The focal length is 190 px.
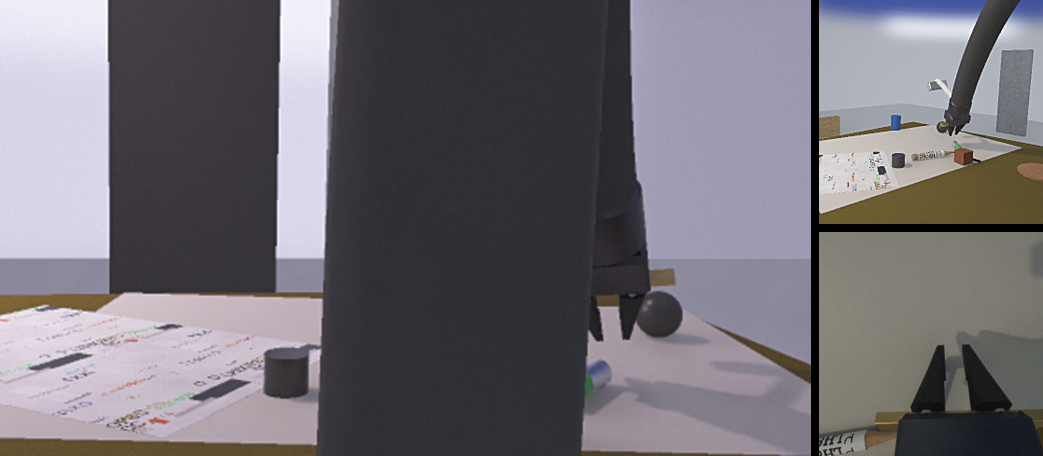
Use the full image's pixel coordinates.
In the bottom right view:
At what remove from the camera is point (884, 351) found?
160 mm

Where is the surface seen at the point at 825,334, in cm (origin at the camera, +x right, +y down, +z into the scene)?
(-8.4, -0.8, 14.9)

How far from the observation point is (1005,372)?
0.182 metres

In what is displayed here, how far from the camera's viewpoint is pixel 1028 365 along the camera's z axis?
0.183 m

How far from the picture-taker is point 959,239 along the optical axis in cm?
13.7

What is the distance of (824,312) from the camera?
14.3 cm

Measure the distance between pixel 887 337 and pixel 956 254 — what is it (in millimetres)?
87

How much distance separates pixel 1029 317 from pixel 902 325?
0.376 feet

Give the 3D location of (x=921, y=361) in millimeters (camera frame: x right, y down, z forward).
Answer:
(-8, 15, 167)

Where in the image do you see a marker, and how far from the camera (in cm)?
[825, 446], 16.7 cm

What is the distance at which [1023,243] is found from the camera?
144mm

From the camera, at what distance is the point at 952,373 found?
17.5 centimetres

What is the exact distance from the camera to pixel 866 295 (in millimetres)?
143
